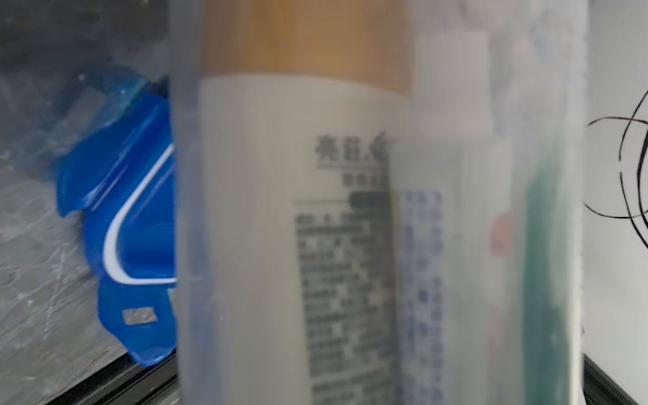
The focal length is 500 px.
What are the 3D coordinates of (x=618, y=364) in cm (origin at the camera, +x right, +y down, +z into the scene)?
(39.7, 20.3, 64.2)

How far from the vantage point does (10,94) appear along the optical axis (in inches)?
4.18

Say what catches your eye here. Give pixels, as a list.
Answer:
- cream bottle (289, 234)
- toothpaste tube (426, 288)

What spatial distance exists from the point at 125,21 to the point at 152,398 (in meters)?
0.209

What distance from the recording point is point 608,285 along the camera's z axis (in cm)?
61.3

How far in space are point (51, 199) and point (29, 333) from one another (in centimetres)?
5.2

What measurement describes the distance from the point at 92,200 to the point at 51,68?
0.123ft

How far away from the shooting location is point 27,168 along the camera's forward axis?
0.399 feet

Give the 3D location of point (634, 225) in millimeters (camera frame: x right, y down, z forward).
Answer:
(373, 25, 564)

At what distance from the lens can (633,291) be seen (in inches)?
23.38

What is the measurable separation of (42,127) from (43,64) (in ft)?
0.051

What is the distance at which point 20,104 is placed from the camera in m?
0.109

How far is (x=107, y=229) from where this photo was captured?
0.143 m

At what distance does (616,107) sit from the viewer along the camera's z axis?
52.9 centimetres

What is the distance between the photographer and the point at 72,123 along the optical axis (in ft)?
0.401
